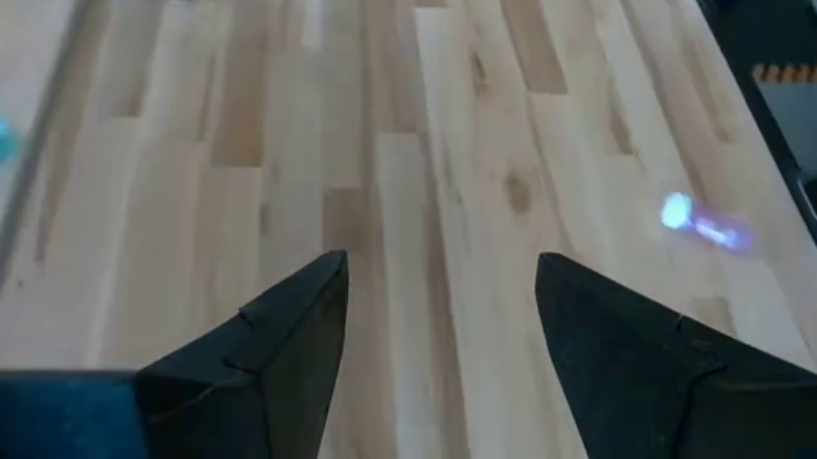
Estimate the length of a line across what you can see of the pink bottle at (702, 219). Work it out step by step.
Real size ~ 7.7 cm
Opposite edges: (663, 205), (751, 238)
Apparent size = sqrt((751 - 663)**2 + (238 - 205)**2) = 94 px
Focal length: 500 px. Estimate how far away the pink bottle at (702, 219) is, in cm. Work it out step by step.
Depth = focal length * real size / apparent size = 500 * 7.7 / 94 = 41.0 cm
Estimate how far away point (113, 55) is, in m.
0.40
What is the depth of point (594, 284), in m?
0.09
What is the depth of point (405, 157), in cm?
39.0
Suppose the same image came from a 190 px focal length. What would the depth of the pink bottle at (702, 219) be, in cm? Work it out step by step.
Depth = focal length * real size / apparent size = 190 * 7.7 / 94 = 15.6 cm
